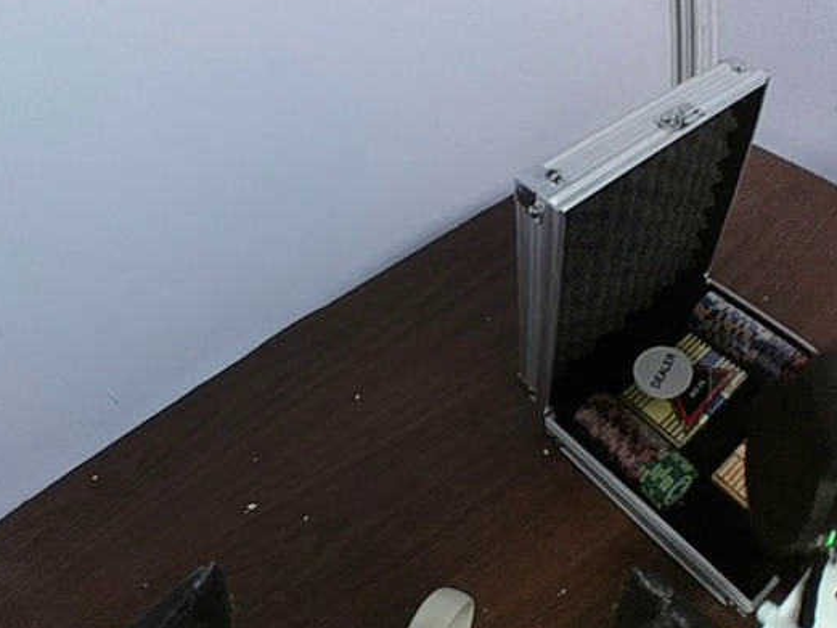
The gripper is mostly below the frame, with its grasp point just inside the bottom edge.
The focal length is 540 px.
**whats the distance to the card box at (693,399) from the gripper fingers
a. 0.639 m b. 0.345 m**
b

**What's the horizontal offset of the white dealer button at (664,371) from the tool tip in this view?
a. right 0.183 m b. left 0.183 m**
a

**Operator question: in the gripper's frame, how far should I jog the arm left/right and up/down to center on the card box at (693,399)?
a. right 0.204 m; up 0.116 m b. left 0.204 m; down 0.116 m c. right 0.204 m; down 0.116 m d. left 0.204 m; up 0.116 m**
c

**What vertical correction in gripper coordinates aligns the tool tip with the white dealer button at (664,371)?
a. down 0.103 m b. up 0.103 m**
a

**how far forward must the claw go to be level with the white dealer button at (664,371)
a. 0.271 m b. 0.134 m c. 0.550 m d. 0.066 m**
a

